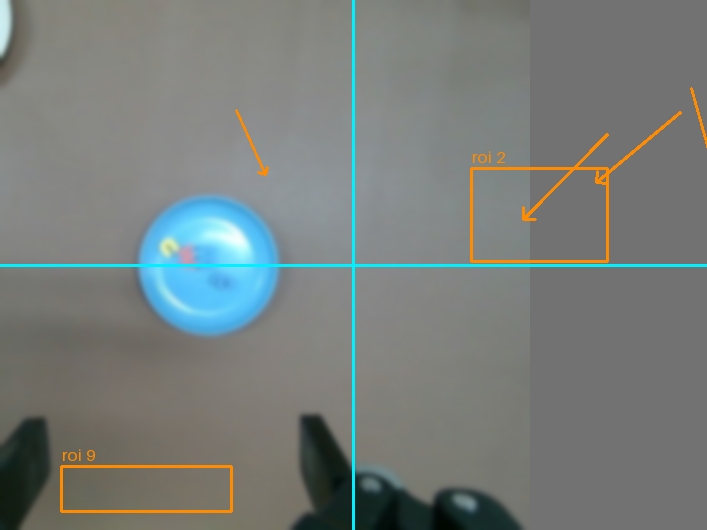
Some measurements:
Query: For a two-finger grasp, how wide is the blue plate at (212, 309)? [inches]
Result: 7.8 inches
